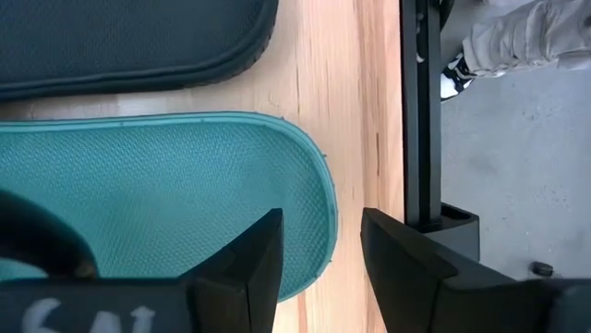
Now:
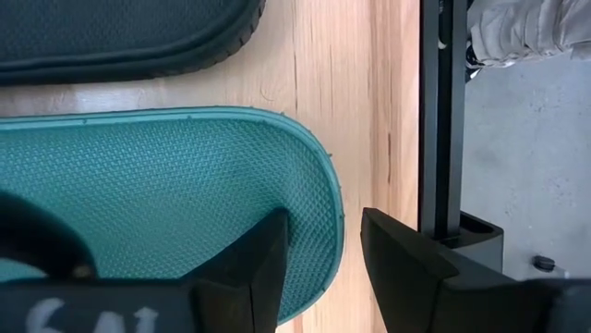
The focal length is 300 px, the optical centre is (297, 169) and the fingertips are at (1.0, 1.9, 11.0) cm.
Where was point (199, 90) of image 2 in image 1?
[218, 97]
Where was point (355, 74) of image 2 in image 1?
[347, 83]
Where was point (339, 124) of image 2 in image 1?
[334, 125]
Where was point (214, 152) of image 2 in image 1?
[223, 150]
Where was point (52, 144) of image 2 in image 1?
[90, 142]
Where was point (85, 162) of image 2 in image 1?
[115, 157]
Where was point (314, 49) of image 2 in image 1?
[313, 63]
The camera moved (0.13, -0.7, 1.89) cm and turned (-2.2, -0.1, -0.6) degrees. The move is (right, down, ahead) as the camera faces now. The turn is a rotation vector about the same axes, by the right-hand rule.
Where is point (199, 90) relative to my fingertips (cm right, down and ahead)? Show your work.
Match in image 1: (218, 97)
Lens distortion: small
Corrected for the turn = (218, 97) rotated by (2.2, 0.1, 0.6) degrees = (219, 84)
Parallax in x = 219 - 199 = 20 px
Pixels from centre = 219 - 297 = -78 px
Depth = (focal length * move right - pixels from centre * move ahead) / parallax = (300 * 0.13 - (-78) * 1.89) / 20 = (39 - (-147.42)) / 20 = 186.42 / 20 = 9.3 cm
Right of the camera = (x - centre x) * depth / focal length = (199 - 297) * 9.3 / 300 = -3.0 cm
Down from the camera = (y - centre y) * depth / focal length = (90 - 169) * 9.3 / 300 = -2.4 cm
Offset = (right, down, depth) - fingertips = (-3.0, -2.4, 9.3) - (1.0, 1.9, 11.0) = (-4.0, -4.3, -1.7) cm
Would the fingertips close on that exact spot? no
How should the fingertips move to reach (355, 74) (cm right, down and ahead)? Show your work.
Match in image 1: (347, 83)
Lens distortion: small
Corrected for the turn = (347, 83) rotated by (2.2, 0.1, 0.6) degrees = (349, 71)
Parallax in x = 349 - 355 = -6 px, too small to triangulate
Depth ~ 9.8 cm
Right of the camera = (x - centre x) * depth / focal length = (355 - 297) * 9.8 / 300 = 1.9 cm
Down from the camera = (y - centre y) * depth / focal length = (74 - 169) * 9.8 / 300 = -3.1 cm
Offset = (right, down, depth) - fingertips = (1.9, -3.1, 9.8) - (1.0, 1.9, 11.0) = (0.9, -5.0, -1.2) cm
Would the fingertips close on that exact spot? no
